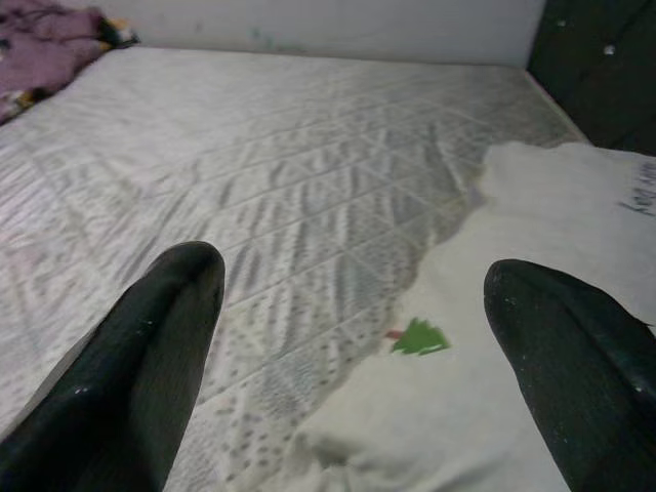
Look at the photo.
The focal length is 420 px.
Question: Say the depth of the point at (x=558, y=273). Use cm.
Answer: 8.6 centimeters

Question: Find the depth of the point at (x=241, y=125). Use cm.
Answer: 92.0 centimeters

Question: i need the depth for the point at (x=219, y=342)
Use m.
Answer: 0.479 meters

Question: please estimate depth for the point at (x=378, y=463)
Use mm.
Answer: 297 millimeters

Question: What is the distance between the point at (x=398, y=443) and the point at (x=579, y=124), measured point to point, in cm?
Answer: 92.8 centimeters

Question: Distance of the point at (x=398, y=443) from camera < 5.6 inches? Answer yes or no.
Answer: no

